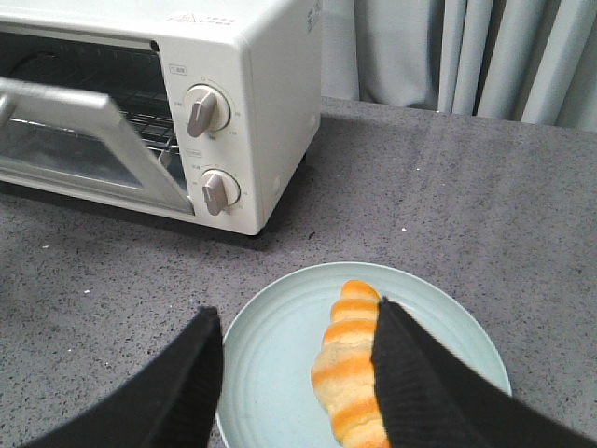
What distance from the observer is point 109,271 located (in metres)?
0.417

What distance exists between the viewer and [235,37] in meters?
0.304

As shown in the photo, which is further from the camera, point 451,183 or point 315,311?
point 451,183

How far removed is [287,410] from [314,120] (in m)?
0.316

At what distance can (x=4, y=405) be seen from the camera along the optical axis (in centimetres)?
32.3

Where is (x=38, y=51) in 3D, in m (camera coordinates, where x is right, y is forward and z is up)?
(-0.286, 0.500, 0.176)

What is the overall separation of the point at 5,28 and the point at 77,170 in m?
0.132

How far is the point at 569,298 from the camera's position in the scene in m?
0.391

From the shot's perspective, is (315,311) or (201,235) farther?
(201,235)

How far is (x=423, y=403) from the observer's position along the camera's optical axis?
79mm

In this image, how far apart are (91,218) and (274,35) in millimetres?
269

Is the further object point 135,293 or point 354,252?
point 354,252

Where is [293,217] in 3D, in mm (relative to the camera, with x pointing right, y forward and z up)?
(-9, 477, -3)

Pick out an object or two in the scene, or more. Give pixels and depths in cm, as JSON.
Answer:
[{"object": "pale blue plate", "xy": [270, 355], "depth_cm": 34.6}, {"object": "bread", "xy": [349, 369], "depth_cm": 29.9}]

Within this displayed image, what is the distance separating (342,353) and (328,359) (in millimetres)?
11

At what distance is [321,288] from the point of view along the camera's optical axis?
38.6cm

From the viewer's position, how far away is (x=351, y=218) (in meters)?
0.473

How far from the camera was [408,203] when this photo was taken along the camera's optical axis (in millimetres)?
491
